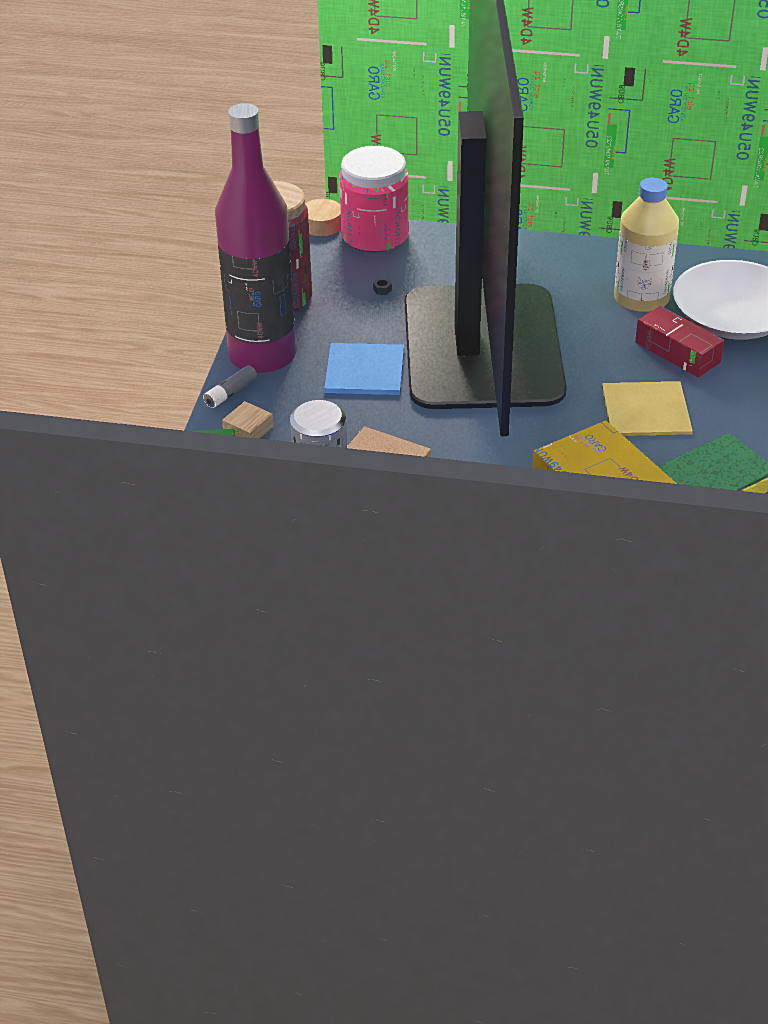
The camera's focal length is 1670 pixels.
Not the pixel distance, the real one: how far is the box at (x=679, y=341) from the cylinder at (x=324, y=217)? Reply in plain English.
About 0.48 m, straight-line.
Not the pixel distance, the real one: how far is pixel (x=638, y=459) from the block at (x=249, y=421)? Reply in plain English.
About 0.41 m, straight-line.
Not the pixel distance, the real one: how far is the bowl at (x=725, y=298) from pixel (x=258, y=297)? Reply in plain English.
About 0.55 m, straight-line.
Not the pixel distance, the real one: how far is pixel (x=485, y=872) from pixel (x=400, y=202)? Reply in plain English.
About 0.85 m, straight-line.
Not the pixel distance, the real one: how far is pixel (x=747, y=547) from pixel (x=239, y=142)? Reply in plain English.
About 0.76 m, straight-line.
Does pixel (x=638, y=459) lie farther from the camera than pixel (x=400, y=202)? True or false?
false
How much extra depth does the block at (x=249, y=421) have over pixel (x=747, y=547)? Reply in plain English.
That's about 0.58 m.
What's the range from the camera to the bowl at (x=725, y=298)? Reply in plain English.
Estimated at 1.93 m.
